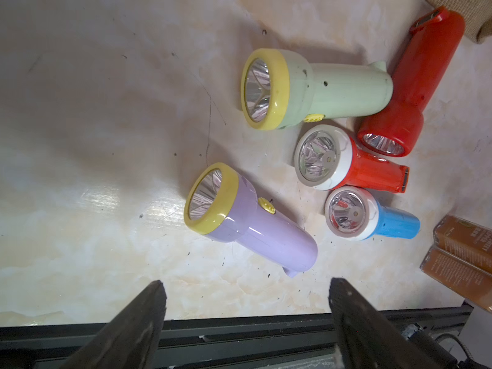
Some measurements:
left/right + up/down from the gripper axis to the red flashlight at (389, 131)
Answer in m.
0.121 m to the right, 0.042 m up
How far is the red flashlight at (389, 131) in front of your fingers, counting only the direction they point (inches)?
4.3 in
